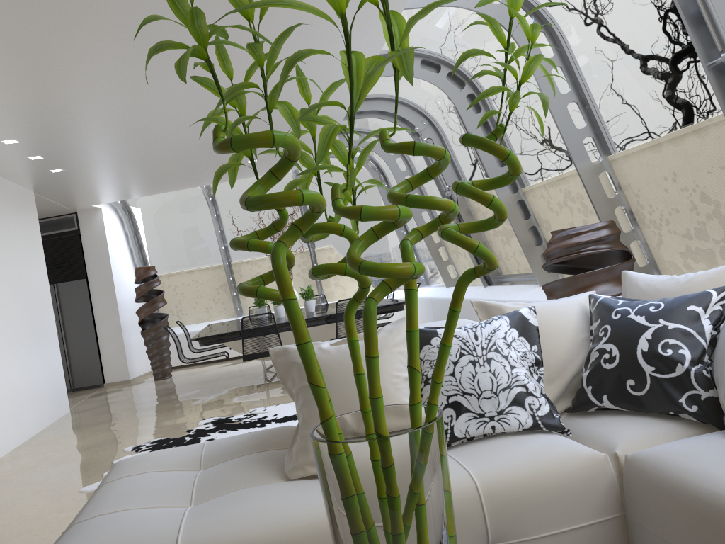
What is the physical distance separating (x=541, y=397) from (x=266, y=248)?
64.9 inches

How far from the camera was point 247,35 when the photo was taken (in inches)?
170

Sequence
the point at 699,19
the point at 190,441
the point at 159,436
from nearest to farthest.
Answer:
1. the point at 699,19
2. the point at 190,441
3. the point at 159,436

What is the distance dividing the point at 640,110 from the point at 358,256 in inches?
166

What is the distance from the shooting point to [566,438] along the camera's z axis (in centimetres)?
220

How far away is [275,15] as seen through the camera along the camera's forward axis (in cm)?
407

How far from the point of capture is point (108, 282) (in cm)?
1026

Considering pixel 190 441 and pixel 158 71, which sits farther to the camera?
pixel 190 441

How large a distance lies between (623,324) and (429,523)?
5.78 feet

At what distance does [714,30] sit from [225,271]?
9.07m

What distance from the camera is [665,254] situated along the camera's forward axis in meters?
4.74

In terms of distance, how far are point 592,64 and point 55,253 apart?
29.2 feet

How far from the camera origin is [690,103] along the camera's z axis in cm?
393

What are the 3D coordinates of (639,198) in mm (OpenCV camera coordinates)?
(2079, -550, 4708)

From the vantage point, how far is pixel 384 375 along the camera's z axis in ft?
7.60

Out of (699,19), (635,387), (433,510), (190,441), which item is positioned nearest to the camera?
(433,510)

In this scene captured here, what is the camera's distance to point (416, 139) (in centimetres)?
782

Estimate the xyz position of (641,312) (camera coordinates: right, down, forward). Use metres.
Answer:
(1.05, 0.15, 2.36)

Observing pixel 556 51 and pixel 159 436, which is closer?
pixel 556 51

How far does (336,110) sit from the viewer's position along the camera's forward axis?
6645 millimetres

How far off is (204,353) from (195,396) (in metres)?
3.56

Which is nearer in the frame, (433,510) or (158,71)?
(433,510)

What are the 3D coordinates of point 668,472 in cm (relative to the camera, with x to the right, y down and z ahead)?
(88, 58, 181)
